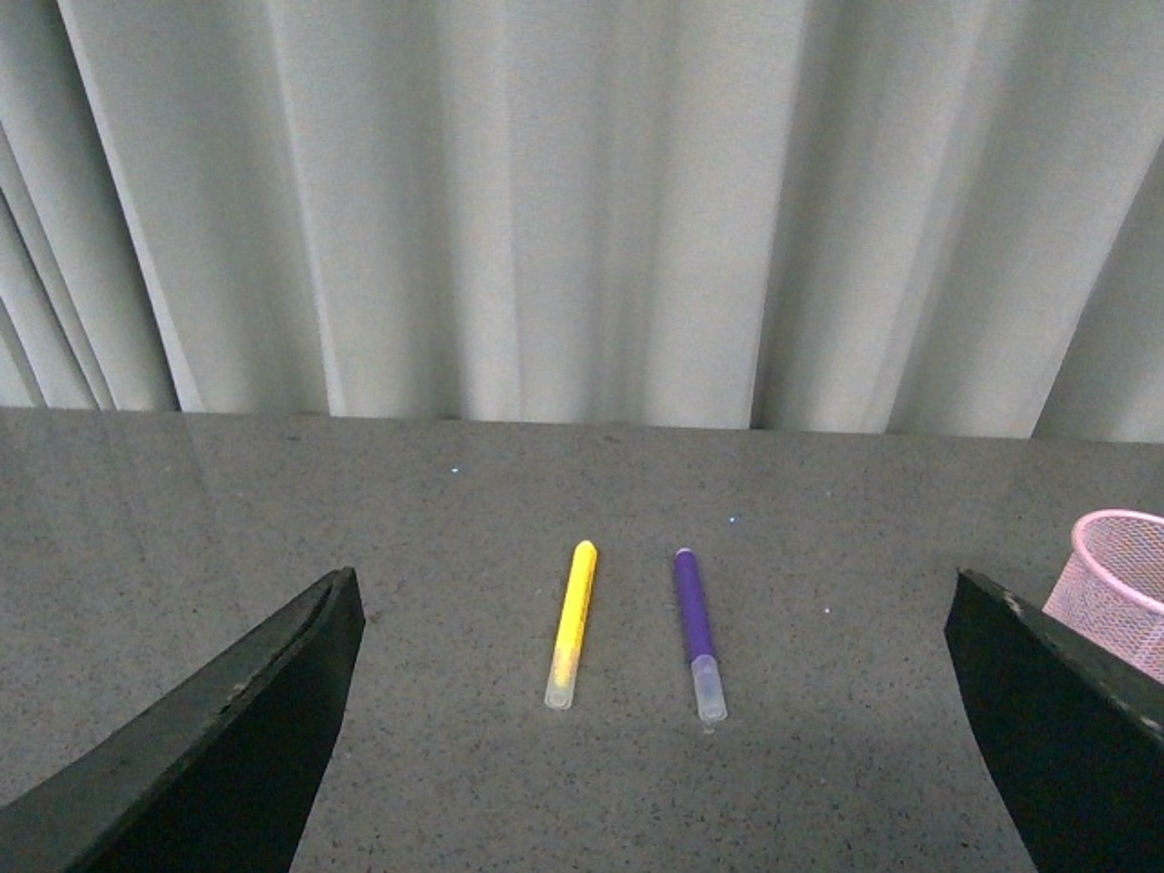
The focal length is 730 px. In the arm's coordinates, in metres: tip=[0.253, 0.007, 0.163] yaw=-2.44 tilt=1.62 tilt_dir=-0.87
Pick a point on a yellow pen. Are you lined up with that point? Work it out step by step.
Yellow pen: at (571, 624)
Where the gripper would land if lowered straight down: below the picture
Error right in the picture: about -0.009 m
Error up in the picture: about 0.263 m
Picture right, in the arm's axes = (cos(yaw), sin(yaw)) = (cos(-2.44), sin(-2.44)) = (-0.764, -0.645)
Picture up, in the arm's axes = (-sin(yaw), cos(yaw)) = (0.645, -0.764)
Move = error right * picture right + error up * picture up = -0.009 * (-0.764, -0.645) + 0.263 * (0.645, -0.764) = (0.177, -0.195) m
New position = tip + move = (0.253, 0.007) + (0.177, -0.195) = (0.430, -0.188) m
Distance to move = sqrt(0.177^2 + (-0.195)^2) = 0.263 m
Lined up (within 0.02 m)? 0.263 >= 0.02, so no
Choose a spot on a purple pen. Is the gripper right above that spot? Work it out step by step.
Purple pen: at (699, 635)
Where the gripper would land if lowered straight down: below the picture
Error right in the picture: about 0.068 m
Error up in the picture: about 0.257 m
Picture right, in the arm's axes = (cos(yaw), sin(yaw)) = (cos(-2.44), sin(-2.44)) = (-0.764, -0.645)
Picture up, in the arm's axes = (-sin(yaw), cos(yaw)) = (0.645, -0.764)
Move = error right * picture right + error up * picture up = 0.068 * (-0.764, -0.645) + 0.257 * (0.645, -0.764) = (0.114, -0.240) m
New position = tip + move = (0.253, 0.007) + (0.114, -0.240) = (0.367, -0.233) m
Distance to move = sqrt(0.114^2 + (-0.240)^2) = 0.266 m
Lined up (within 0.02 m)? 0.266 >= 0.02, so no
